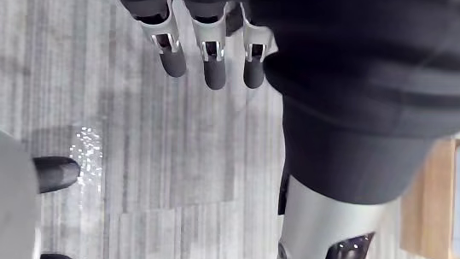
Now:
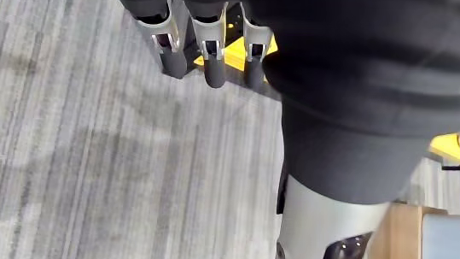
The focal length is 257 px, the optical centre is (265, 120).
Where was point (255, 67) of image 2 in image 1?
on the gripper
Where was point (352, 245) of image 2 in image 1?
on the gripper
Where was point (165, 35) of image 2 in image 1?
on the gripper
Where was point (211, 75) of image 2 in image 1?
on the gripper
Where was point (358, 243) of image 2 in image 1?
on the gripper
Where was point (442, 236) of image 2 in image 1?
out of view
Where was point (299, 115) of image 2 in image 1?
on the gripper
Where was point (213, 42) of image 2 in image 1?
on the gripper
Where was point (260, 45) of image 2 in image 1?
on the gripper
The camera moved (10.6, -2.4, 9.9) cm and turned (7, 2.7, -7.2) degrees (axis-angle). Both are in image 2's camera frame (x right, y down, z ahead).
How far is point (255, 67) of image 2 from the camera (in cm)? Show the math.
Match in image 1: it moves with the camera, so can't triangulate
Depth ≈ 16.4 cm
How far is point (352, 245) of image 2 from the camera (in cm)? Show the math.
Match in image 1: it moves with the camera, so can't triangulate
Depth ≈ 8.9 cm
